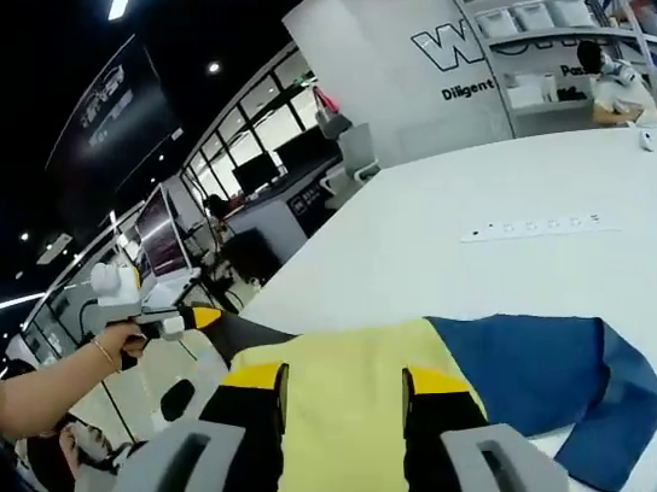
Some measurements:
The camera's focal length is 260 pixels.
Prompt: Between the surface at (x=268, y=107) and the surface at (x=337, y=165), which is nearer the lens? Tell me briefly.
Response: The surface at (x=337, y=165) is nearer.

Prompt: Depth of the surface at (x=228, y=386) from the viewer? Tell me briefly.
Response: It's roughly 0.08 meters from the lens.

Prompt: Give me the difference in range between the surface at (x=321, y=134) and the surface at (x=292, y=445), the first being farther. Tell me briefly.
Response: Roughly 2.94 meters farther from the camera.

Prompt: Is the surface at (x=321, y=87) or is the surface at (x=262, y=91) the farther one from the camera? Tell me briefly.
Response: The surface at (x=262, y=91) is farther.

